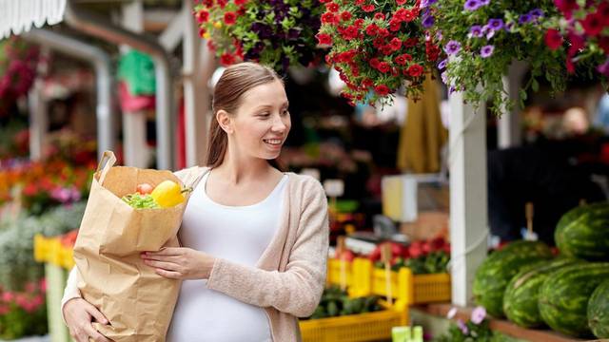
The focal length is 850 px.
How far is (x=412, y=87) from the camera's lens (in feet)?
8.55

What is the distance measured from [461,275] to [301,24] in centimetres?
163

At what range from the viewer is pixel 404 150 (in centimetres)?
874

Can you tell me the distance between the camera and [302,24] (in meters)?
3.19

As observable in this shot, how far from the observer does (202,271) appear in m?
2.51

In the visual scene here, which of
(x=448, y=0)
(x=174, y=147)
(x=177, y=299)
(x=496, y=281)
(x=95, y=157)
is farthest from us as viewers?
(x=95, y=157)

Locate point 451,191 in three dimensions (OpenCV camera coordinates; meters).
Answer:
(0.72, 0.10, 4.15)

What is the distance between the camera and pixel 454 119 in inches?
161

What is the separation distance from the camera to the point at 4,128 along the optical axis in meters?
15.5

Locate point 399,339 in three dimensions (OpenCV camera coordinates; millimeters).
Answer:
(351, 626, 3145)

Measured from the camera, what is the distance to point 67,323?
2.64m

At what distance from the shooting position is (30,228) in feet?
24.1

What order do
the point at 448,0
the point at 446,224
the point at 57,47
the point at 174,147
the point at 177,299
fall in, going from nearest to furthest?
1. the point at 448,0
2. the point at 177,299
3. the point at 446,224
4. the point at 174,147
5. the point at 57,47

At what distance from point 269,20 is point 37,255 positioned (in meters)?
4.01

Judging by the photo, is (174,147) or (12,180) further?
(12,180)

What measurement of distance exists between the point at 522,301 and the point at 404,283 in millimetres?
804

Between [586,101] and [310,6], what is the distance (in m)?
18.9

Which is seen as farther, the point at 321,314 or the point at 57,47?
the point at 57,47

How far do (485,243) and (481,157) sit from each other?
42 centimetres

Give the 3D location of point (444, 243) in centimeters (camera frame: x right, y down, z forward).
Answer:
(83, 43, 504)

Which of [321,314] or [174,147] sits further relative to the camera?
[174,147]

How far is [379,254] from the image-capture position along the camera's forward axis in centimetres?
481

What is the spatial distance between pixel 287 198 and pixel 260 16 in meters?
0.81
